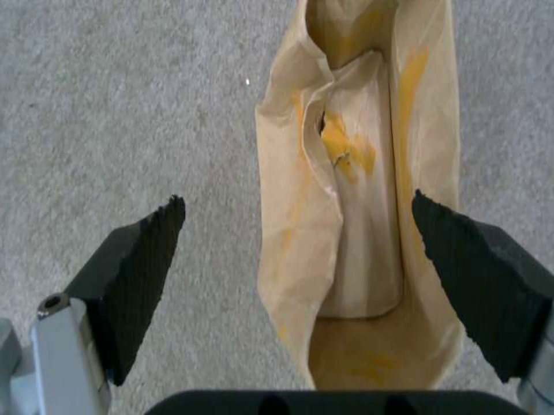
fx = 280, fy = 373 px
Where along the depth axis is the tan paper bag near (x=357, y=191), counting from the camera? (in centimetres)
17.9
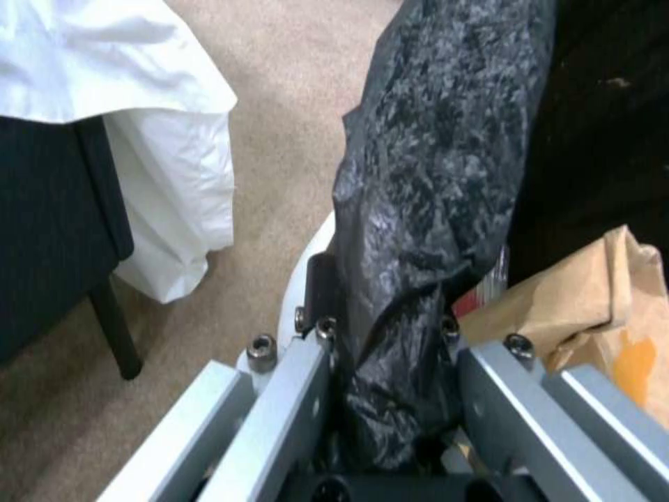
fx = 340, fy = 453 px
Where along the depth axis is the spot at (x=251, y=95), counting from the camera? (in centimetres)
82.4
